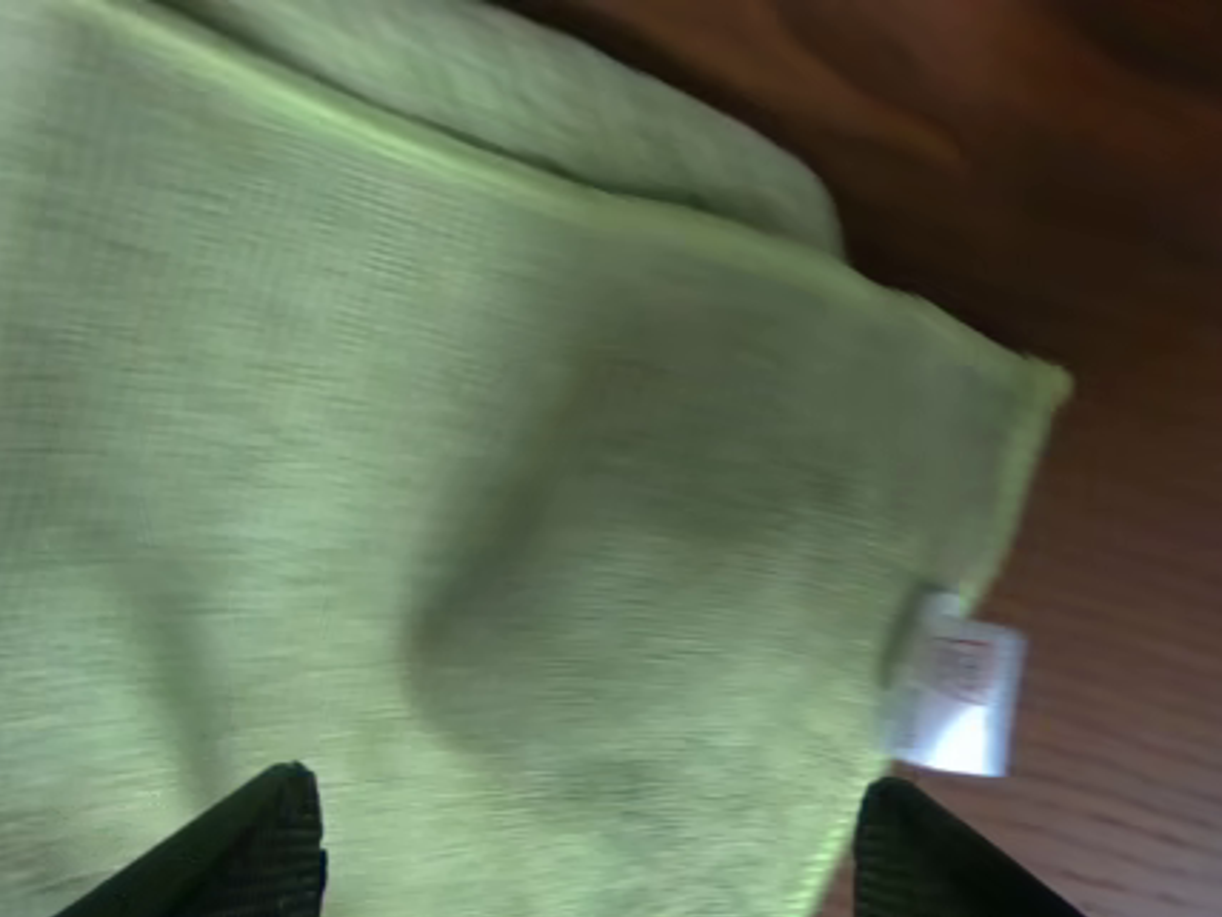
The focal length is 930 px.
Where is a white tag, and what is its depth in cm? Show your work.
Pixel: (952, 698)
Endpoints: (941, 770), (965, 620)
Apparent span = √((965 − 941)² + (770 − 620)²) = 152 px
True span ≈ 2.7 cm
Distance from the camera = focal length × true span / apparent span = 930 × 2.7 / 152 = 16.5 cm
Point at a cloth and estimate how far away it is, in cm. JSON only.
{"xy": [375, 438], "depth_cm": 13.8}
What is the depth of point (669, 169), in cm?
13.0
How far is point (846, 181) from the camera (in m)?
0.13
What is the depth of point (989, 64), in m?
0.13
